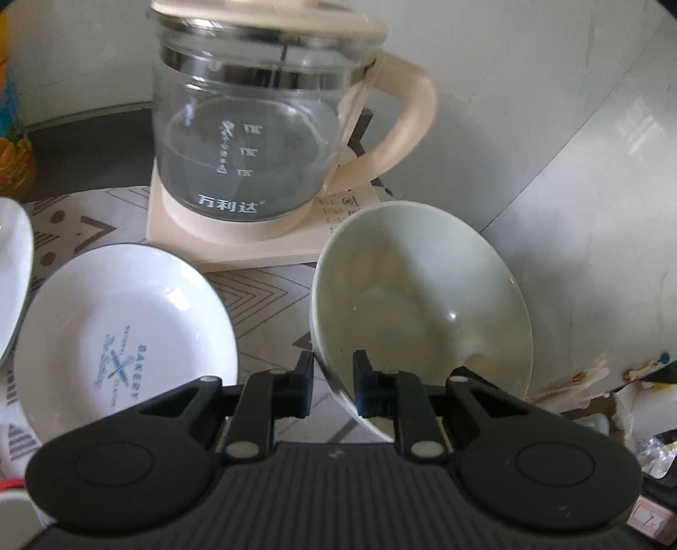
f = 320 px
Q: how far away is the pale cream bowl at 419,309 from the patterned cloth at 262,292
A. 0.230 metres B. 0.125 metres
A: B
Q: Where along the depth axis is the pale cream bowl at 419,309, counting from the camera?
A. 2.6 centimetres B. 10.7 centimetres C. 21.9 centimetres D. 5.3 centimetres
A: C
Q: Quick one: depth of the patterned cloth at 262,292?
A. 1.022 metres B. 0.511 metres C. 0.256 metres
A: C
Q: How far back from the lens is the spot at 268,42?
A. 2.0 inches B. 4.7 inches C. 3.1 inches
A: B
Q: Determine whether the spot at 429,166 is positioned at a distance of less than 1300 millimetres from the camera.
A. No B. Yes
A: B
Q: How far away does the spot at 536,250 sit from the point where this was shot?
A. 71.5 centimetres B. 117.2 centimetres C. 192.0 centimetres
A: A
